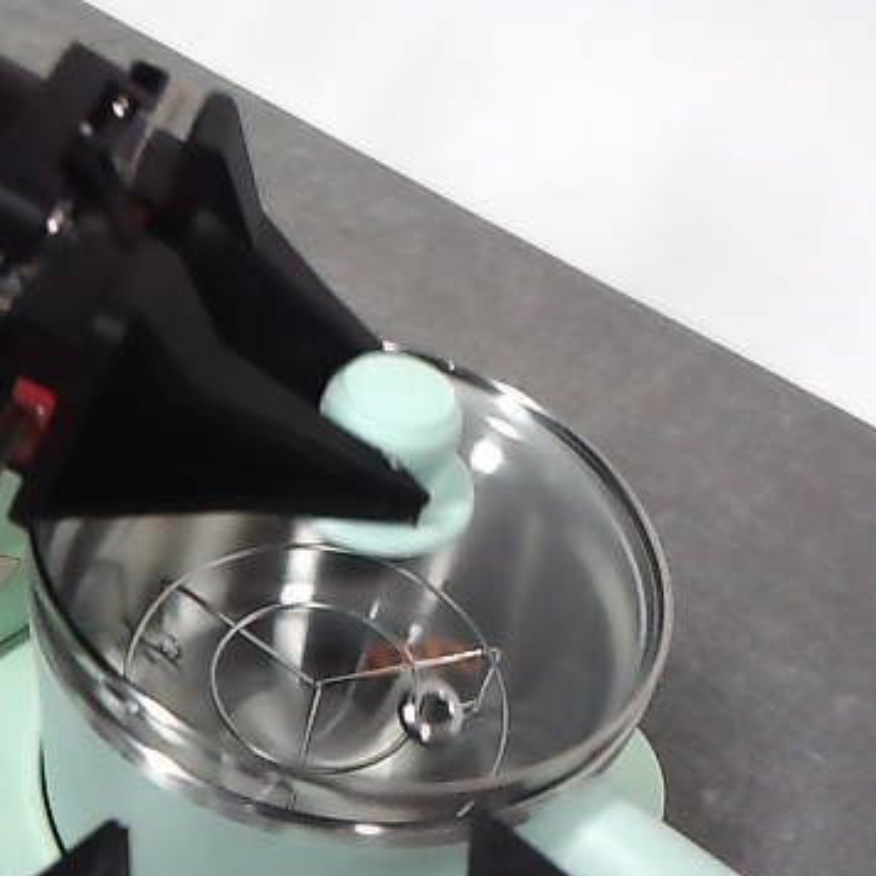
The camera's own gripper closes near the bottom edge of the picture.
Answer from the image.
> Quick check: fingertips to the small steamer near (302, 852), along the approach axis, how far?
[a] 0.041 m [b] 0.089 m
b
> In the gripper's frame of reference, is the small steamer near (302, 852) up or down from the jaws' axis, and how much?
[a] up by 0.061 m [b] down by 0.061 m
b
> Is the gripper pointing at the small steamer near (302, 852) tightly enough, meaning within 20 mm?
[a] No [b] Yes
a
